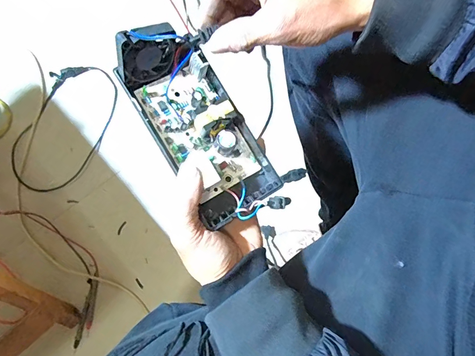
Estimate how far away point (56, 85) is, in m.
0.865
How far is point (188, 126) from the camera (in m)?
0.281
